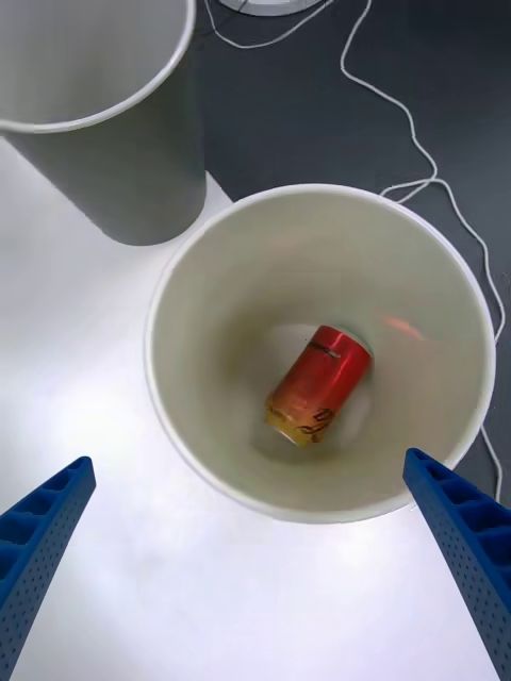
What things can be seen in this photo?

Two bins, a battery, a white cord, blue gripper fingers

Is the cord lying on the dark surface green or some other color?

White

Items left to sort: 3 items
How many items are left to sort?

There are 3 items left to sort.

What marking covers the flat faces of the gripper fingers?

They are covered in rows of small dots.

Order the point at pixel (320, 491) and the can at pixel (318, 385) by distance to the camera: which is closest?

the point at pixel (320, 491)

